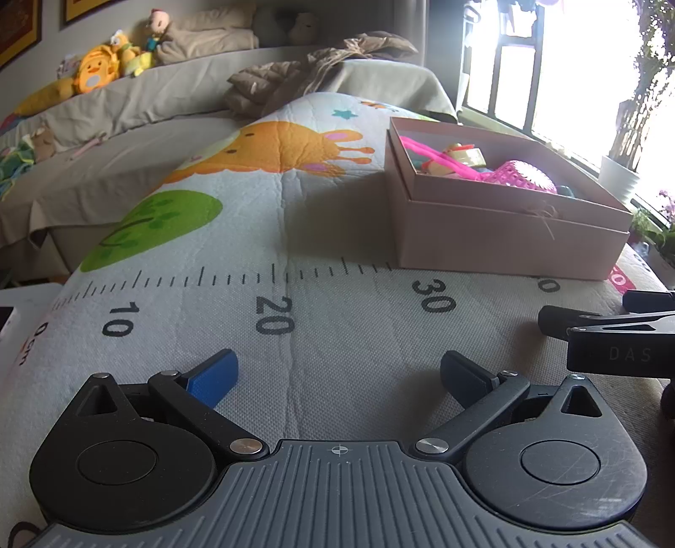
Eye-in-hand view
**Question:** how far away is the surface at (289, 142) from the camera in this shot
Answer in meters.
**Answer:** Approximately 0.427 meters.

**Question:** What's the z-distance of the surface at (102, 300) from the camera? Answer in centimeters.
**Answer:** 17.5 centimeters or so.

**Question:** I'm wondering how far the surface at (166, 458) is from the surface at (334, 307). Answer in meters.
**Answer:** Roughly 0.143 meters in a straight line.

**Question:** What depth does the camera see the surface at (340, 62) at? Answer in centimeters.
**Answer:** Roughly 69.8 centimeters.

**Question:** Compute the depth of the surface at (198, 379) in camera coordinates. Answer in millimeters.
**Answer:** About 102 millimeters.

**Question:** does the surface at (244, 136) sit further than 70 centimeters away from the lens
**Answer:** No

